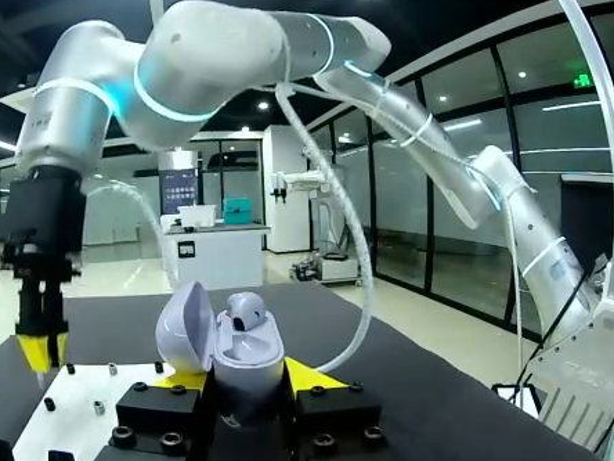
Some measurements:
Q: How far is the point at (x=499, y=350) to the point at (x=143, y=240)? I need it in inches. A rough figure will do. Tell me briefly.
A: The distance from the point at (x=499, y=350) to the point at (x=143, y=240) is 203 in.
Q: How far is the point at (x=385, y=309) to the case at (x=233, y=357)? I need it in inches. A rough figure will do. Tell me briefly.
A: The distance from the point at (x=385, y=309) to the case at (x=233, y=357) is 97 in.
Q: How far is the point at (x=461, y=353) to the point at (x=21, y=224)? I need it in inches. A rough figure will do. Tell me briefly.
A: The distance from the point at (x=461, y=353) to the point at (x=21, y=224) is 77 in.
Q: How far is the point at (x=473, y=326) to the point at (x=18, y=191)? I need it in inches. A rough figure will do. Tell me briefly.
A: The distance from the point at (x=473, y=326) to the point at (x=18, y=191) is 97 in.
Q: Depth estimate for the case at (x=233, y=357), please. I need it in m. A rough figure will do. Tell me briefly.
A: The case at (x=233, y=357) has a depth from the camera of 0.10 m.
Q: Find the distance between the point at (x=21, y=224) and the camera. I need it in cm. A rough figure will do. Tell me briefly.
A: Seen from the camera, the point at (x=21, y=224) lies at a depth of 15 cm.
